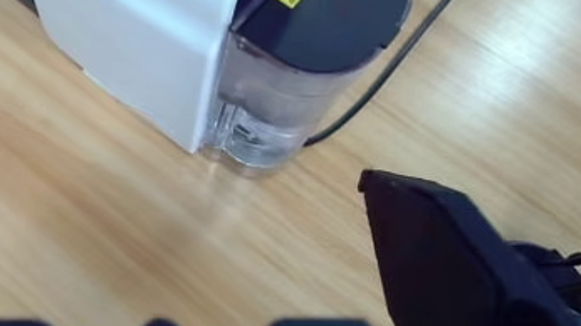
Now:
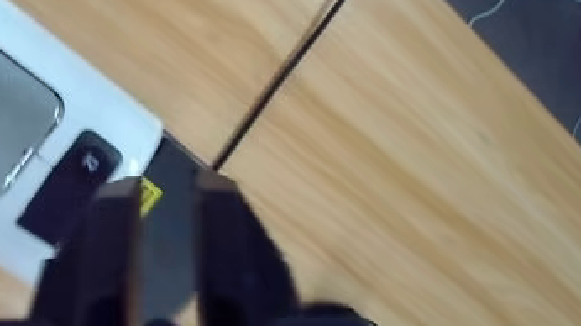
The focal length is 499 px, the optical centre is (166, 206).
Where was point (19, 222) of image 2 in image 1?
out of view
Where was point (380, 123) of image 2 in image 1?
[548, 66]
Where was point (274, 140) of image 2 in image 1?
[433, 74]
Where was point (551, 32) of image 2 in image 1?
out of view
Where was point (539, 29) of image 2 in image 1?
out of view
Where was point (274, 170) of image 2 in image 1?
[436, 102]
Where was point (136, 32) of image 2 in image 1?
out of view
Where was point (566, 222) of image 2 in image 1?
out of view
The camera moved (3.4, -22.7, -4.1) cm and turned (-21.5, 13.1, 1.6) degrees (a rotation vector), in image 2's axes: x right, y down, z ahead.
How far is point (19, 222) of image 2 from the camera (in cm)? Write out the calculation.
In image 1: out of view, so can't triangulate
Depth ≈ 19.7 cm
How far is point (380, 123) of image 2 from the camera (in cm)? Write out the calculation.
In image 1: (548, 66)
Lens distortion: small
Without the rotation = (548, 66) rotated by (21.5, -13.1, -1.6) degrees = (436, -142)
Shift in y = -142 − 123 = -265 px
Pixels from centre = -142 − 206 = -348 px
Depth = (focal length × move down − pixels from centre × move ahead) / shift = (499 × (-22.7) − (-348) × (-4.1)) / (-265) = (-11327.3 − 1426.8) / (-265) = -12754.1 / (-265) = 48.1 cm
